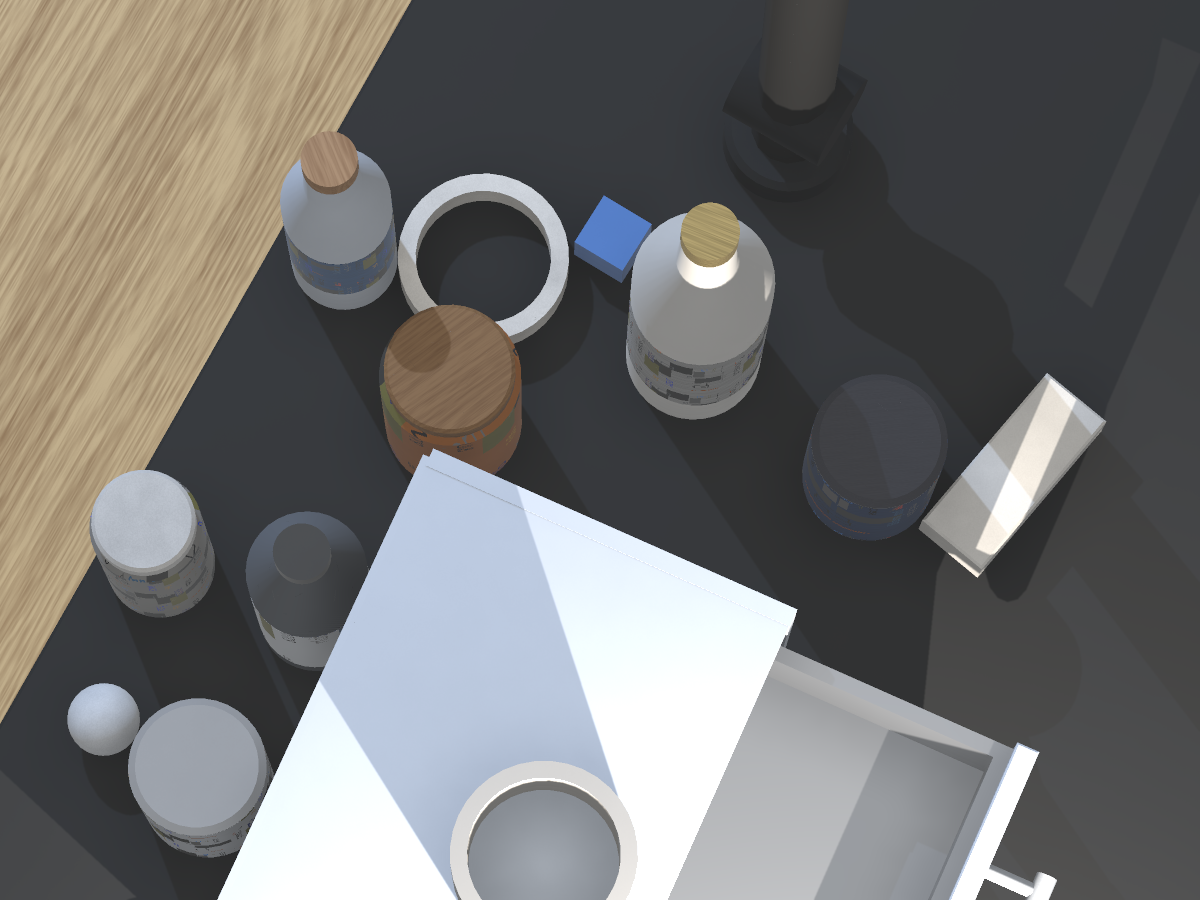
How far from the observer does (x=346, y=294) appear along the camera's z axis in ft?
9.75

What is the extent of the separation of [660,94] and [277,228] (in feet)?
2.77

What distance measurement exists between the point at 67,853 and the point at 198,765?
0.14 meters

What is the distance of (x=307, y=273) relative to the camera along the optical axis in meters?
2.94

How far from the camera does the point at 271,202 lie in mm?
3837

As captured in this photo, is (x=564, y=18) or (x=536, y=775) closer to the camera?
(x=536, y=775)

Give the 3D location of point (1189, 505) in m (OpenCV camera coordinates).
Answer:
(0.330, 0.031, 2.994)

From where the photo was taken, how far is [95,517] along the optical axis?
9.312ft

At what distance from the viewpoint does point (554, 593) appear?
2707 mm

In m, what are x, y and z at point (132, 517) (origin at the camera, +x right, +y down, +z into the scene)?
(-0.248, 0.036, 2.839)

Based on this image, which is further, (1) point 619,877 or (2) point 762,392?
(2) point 762,392

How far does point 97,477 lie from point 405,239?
854mm

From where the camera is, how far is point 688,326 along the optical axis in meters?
2.80

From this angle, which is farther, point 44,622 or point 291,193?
point 44,622

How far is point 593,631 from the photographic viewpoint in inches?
106.46

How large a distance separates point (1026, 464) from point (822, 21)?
390 mm

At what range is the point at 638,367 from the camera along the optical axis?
115.95 inches

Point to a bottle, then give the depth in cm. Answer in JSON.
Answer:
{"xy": [699, 312], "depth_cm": 278.9}
